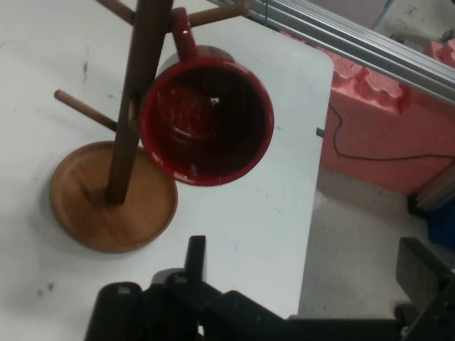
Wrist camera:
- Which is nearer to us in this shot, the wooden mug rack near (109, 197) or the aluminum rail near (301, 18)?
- Pretty sure it's the wooden mug rack.
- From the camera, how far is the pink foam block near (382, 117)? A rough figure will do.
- Looks like 125 cm.
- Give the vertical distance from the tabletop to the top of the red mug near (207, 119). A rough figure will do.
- Its top is 29 cm up.
